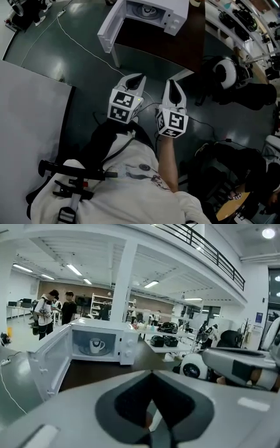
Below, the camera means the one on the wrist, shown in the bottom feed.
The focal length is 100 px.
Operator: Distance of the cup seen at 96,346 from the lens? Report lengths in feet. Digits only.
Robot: 2.1
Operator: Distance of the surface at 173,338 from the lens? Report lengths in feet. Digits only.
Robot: 8.0
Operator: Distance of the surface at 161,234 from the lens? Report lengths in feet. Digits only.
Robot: 3.9
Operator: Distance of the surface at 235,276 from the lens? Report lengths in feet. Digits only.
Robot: 7.9
